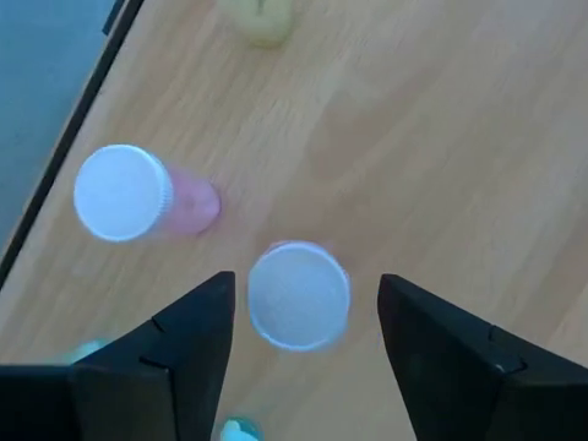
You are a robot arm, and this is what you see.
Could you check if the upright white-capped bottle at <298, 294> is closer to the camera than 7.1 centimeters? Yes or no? no
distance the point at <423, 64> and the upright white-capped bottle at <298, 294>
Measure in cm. 10.8 centimeters
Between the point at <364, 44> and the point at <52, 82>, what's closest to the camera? the point at <364, 44>
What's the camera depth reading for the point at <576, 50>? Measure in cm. 15.0 centimeters
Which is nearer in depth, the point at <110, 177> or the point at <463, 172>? the point at <110, 177>
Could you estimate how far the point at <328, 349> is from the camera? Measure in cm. 15.9 centimeters
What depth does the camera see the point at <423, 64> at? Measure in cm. 15.5 centimeters
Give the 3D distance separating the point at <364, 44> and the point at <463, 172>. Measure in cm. 6.3 centimeters
